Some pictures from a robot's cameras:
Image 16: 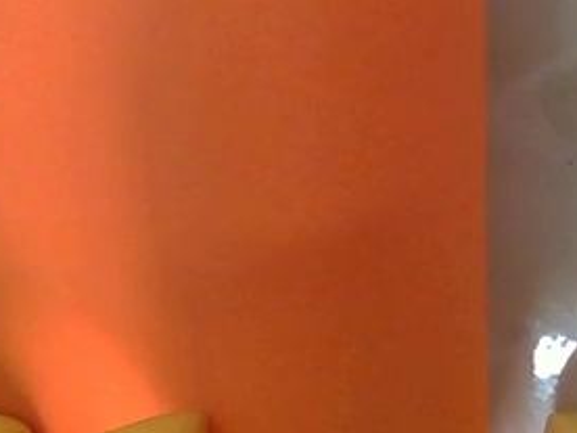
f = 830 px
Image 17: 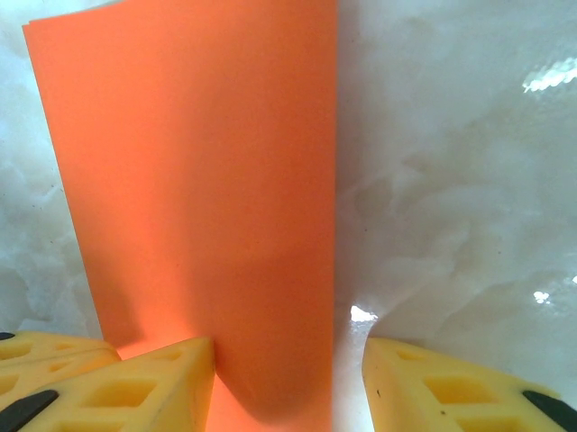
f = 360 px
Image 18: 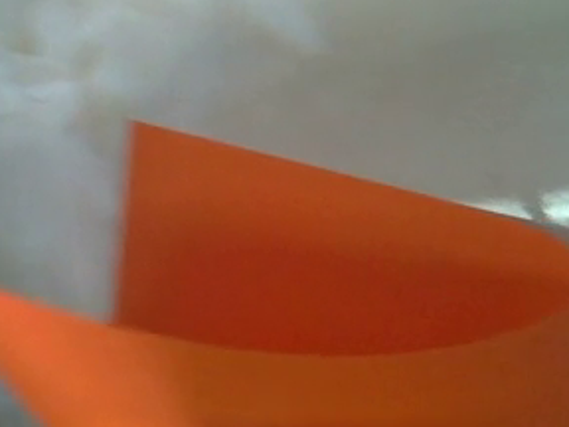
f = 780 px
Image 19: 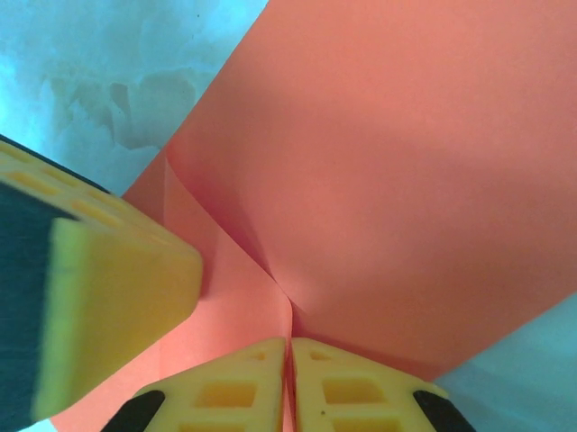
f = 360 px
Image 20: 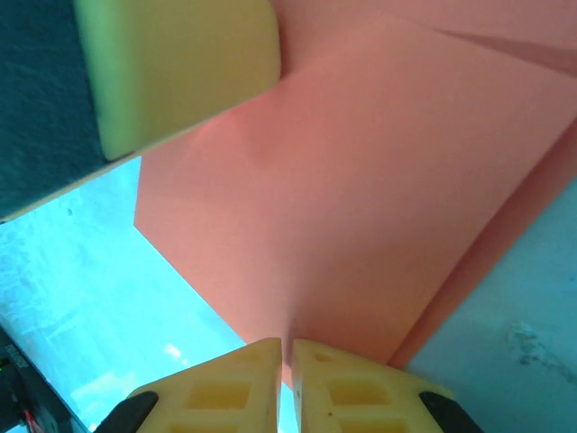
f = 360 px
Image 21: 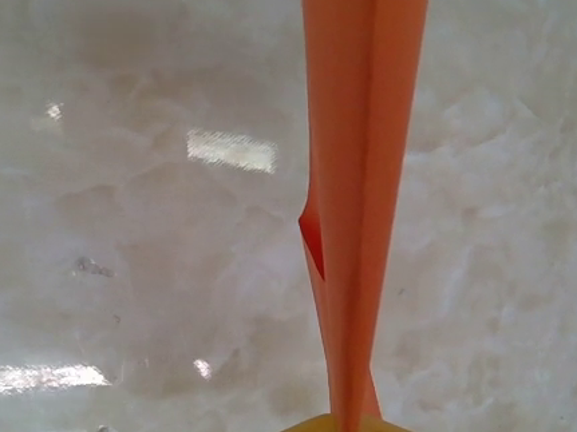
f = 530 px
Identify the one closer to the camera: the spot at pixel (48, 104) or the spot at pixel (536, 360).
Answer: spot at pixel (48, 104)
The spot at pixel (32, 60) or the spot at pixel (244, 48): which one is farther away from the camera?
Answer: spot at pixel (244, 48)
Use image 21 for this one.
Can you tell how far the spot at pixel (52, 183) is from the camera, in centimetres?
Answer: 19
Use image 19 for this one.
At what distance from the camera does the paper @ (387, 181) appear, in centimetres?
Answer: 8
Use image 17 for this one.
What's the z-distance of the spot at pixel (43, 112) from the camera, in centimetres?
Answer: 10
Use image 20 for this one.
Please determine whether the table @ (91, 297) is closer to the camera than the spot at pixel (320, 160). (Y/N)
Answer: N
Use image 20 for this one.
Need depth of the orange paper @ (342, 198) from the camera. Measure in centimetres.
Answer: 7
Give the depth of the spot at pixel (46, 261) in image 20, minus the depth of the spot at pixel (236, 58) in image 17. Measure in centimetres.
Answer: 13
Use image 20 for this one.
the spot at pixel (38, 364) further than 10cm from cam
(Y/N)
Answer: Y
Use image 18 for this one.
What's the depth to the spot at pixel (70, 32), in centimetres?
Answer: 15
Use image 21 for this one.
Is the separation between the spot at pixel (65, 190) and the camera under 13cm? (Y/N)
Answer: N
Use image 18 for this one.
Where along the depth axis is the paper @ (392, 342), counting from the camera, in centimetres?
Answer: 12
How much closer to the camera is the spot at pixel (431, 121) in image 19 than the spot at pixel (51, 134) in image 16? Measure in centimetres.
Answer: 3
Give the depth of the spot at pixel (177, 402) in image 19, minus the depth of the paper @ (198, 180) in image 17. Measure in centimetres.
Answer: -3
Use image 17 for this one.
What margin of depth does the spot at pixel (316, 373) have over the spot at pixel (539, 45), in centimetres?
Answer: 4
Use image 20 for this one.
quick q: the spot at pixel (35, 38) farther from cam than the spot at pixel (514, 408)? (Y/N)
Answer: N
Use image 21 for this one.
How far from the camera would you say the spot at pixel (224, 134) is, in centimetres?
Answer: 21
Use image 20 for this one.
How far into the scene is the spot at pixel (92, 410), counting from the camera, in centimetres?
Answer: 23
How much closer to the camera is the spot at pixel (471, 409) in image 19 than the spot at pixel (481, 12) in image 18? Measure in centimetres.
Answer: 3
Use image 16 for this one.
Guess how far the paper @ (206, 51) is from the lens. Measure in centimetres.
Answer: 9
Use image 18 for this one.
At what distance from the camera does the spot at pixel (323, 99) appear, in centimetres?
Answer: 12
